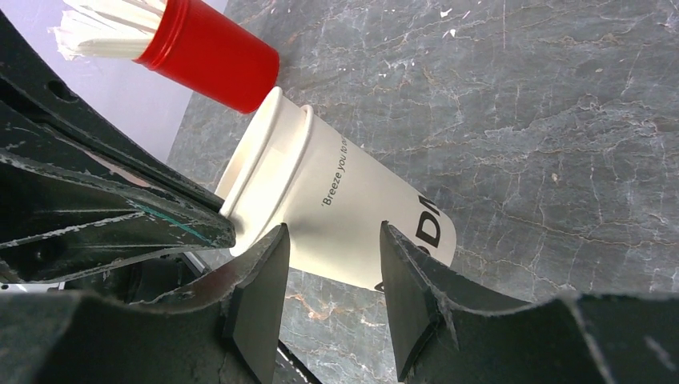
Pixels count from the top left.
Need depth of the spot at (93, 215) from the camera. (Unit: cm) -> 12.9 cm or so.
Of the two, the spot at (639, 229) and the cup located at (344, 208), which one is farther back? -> The spot at (639, 229) is further.
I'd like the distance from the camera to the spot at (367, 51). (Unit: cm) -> Depth: 36.8 cm.
